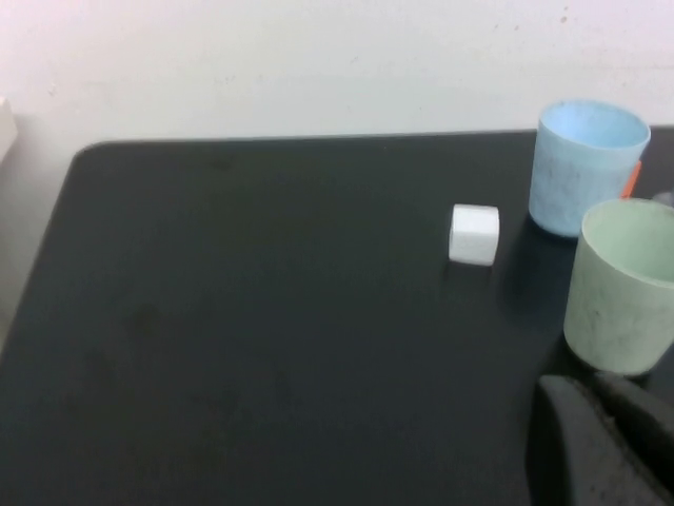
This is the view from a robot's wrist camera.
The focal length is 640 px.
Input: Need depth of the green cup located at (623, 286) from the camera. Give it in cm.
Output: Approx. 36.6cm
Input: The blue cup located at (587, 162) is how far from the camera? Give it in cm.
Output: Approx. 46.2cm
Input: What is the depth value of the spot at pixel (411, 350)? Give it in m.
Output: Approx. 0.414m
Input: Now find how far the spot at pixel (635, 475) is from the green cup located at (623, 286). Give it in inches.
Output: Approx. 12.4in
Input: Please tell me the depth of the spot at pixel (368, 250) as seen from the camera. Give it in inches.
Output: Approx. 19.5in
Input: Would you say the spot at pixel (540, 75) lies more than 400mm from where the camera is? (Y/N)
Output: Y
